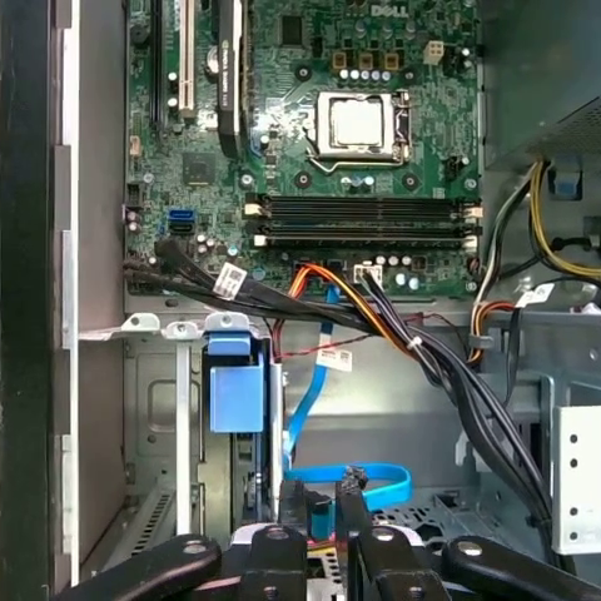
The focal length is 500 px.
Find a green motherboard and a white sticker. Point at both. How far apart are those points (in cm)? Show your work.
Green motherboard: at (304, 130), depth ≈ 34.2 cm
White sticker: at (232, 278), depth ≈ 26.7 cm
Difference in the image plane ≈ 11.4 cm
Depth difference = 34.2 − 26.7 = 7.5 cm
Distance = √(difference in the image plane² + depth difference²) = √(11.4² + 7.5²) = 13.6 cm
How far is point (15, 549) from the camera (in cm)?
17.6
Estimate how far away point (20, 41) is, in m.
0.178
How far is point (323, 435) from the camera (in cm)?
36.0
